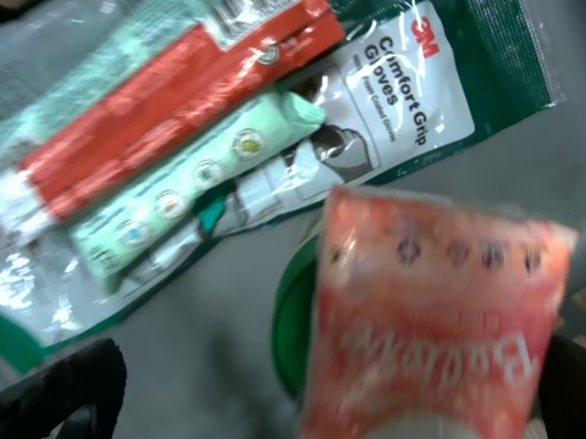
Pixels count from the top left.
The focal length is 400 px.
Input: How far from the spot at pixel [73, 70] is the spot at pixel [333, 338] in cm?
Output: Approximately 13.7 centimetres.
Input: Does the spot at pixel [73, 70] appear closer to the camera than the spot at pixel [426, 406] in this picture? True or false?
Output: False.
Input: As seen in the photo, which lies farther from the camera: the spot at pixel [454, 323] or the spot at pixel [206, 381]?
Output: The spot at pixel [206, 381].
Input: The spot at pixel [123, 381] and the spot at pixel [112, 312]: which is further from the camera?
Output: The spot at pixel [112, 312].
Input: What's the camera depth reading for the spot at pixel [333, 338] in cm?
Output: Approximately 7.9 centimetres.
